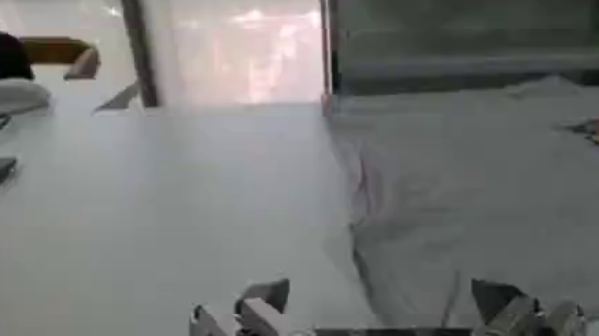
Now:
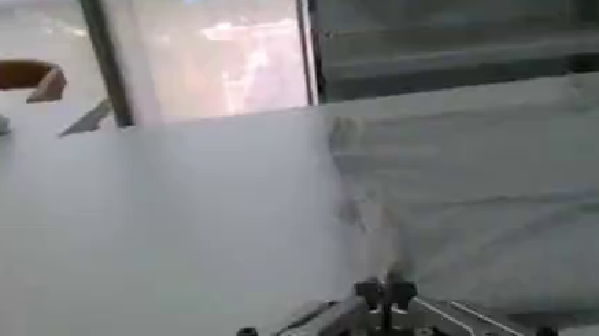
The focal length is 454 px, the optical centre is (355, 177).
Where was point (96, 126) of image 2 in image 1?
[126, 106]
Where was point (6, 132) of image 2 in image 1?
[48, 104]
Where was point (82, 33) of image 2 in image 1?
[118, 15]
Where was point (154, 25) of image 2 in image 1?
[185, 12]
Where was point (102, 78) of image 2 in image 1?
[132, 59]
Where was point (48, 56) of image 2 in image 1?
[83, 36]
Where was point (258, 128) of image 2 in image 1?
[269, 118]
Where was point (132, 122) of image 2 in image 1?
[158, 104]
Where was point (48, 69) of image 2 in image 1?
[85, 48]
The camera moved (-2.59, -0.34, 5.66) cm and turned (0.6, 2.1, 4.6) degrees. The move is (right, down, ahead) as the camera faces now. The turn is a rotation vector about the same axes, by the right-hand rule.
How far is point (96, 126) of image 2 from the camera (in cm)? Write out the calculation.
Match in image 1: (126, 106)
Lens distortion: small
With the camera's turn undone = (126, 106) rotated by (-0.6, -2.1, -4.6) degrees = (100, 129)
Parallax in x = 100 - 96 = 4 px, too small to triangulate
Estimated depth ≈ 65.6 cm
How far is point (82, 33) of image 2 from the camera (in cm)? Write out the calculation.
Match in image 1: (118, 15)
Lens distortion: small
With the camera's turn undone = (118, 15) rotated by (-0.6, -2.1, -4.6) degrees = (85, 38)
Parallax in y = 38 - 33 = 5 px, too small to triangulate
Estimated depth ≈ 156.0 cm
